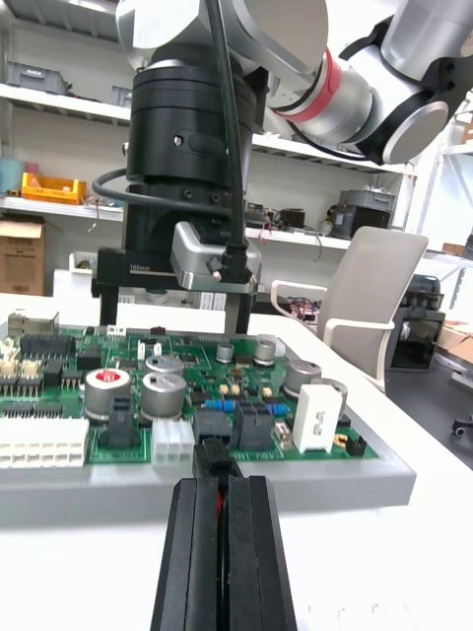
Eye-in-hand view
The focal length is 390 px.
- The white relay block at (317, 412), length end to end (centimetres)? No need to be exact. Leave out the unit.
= 3
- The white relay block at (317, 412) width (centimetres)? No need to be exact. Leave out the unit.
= 2
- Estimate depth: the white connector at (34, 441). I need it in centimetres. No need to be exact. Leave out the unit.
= 13
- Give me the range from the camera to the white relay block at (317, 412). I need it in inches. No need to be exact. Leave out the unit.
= 6
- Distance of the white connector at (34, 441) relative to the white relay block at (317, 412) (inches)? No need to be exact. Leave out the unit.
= 4
